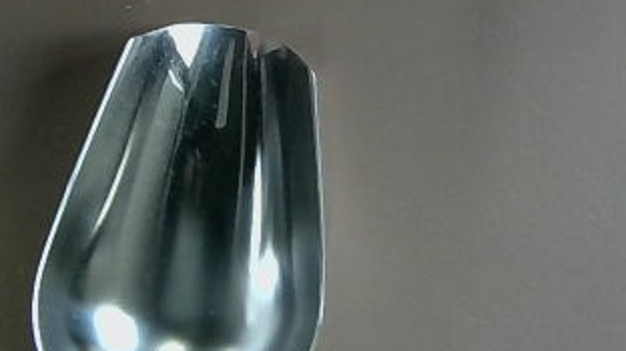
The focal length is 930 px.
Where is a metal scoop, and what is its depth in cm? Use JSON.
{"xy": [179, 283], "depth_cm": 32.8}
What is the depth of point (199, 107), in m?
0.338
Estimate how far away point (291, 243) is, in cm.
32.7
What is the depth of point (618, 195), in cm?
35.7
